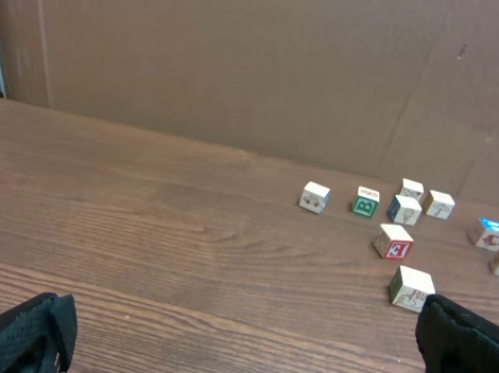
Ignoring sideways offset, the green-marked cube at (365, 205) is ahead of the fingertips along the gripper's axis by 13.8 in.
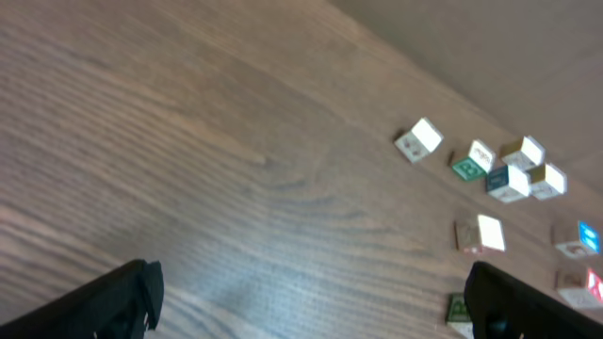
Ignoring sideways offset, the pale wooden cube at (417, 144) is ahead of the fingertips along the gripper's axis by 9.0 in.
